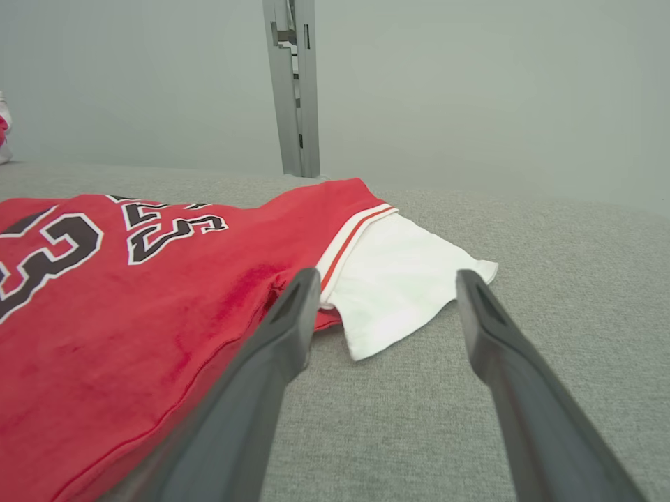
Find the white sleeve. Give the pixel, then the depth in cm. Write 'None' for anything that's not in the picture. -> (404, 285), 23.1 centimeters
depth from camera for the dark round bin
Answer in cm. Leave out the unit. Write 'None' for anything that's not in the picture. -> None
